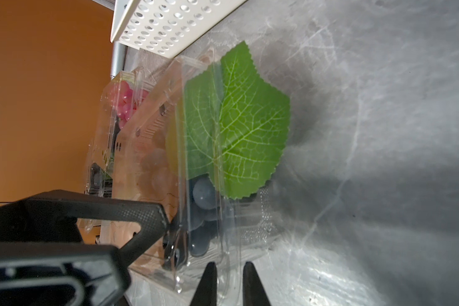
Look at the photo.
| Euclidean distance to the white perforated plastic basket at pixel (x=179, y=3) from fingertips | 22.1 cm |
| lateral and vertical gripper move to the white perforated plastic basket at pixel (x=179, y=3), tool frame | left: 5.1 cm; up: 11.9 cm |
